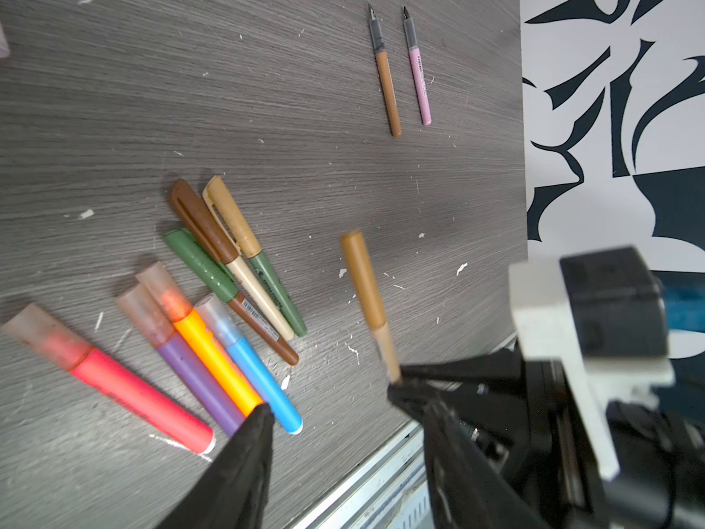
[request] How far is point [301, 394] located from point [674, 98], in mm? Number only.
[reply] 725
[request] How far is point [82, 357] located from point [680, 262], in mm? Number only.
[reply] 806
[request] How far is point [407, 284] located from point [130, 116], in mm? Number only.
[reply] 297
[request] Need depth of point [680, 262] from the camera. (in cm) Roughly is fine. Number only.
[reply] 53
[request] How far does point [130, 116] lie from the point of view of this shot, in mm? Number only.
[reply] 173
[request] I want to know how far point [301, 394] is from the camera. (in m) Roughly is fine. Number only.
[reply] 0.27
